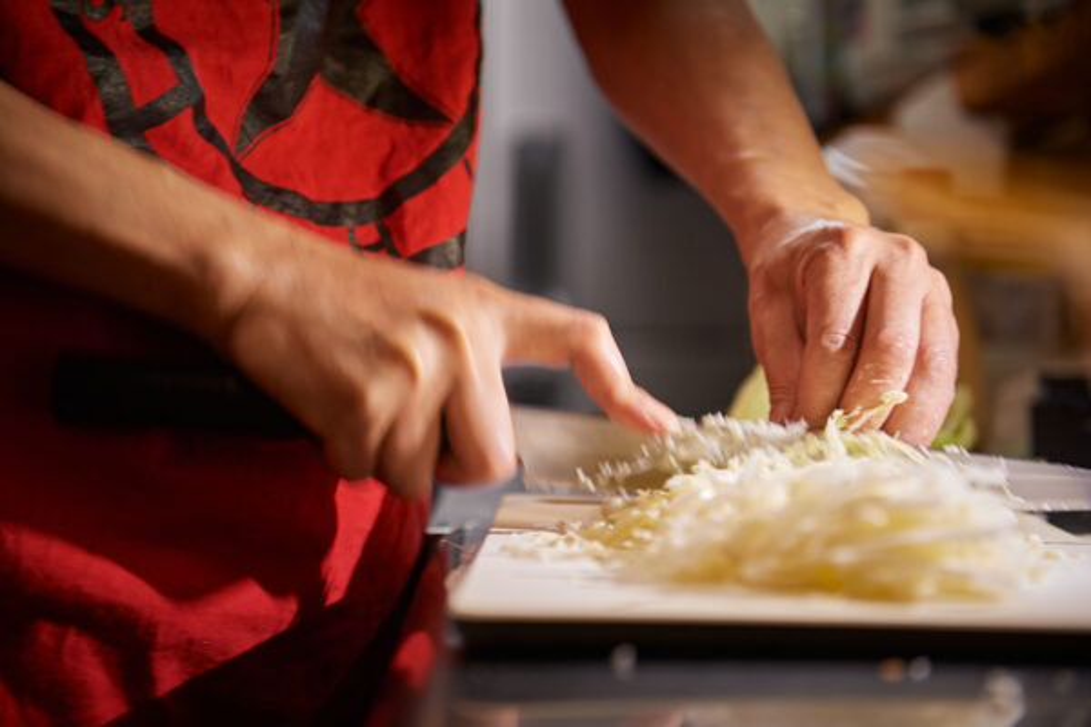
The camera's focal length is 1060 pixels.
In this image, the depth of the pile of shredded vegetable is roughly 0.384 m.
